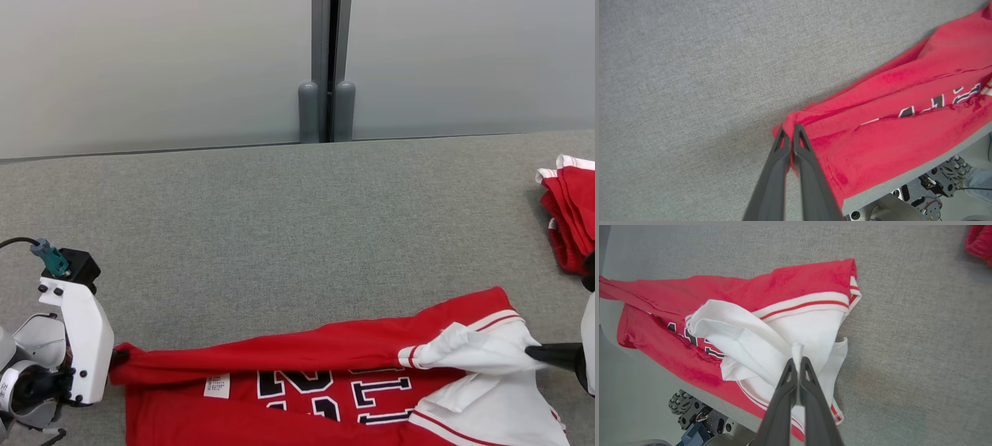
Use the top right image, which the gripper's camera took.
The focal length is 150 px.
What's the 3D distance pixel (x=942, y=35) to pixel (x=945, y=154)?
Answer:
about 16.6 cm
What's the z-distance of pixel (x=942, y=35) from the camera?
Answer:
about 16.8 cm
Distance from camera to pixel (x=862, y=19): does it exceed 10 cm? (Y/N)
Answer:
Y
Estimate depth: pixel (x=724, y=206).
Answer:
about 15.2 cm
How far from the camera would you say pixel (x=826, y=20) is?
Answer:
about 15.3 cm
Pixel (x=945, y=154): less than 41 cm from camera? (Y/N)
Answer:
Y
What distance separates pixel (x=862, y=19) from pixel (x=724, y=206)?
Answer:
about 24.4 cm
